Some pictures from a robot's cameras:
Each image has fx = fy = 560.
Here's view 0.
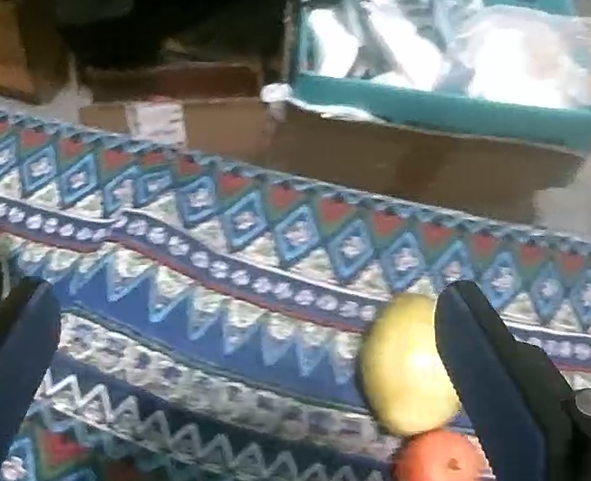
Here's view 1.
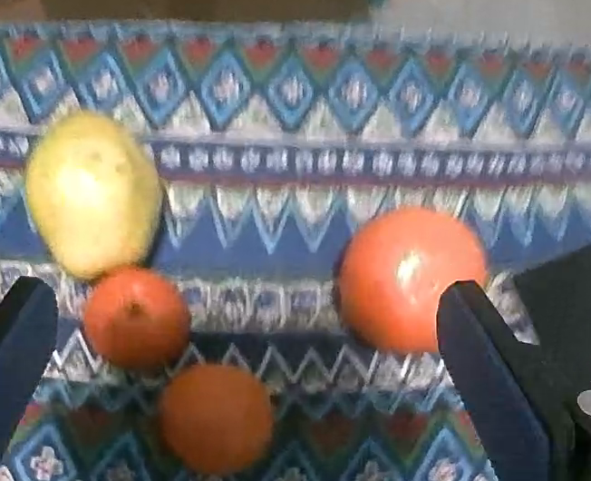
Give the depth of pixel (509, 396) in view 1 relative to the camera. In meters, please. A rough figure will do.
0.08

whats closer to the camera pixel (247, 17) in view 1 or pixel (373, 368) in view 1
pixel (373, 368) in view 1

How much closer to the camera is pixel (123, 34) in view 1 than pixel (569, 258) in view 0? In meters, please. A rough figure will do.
0.07

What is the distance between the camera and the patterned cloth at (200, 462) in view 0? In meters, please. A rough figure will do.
0.29

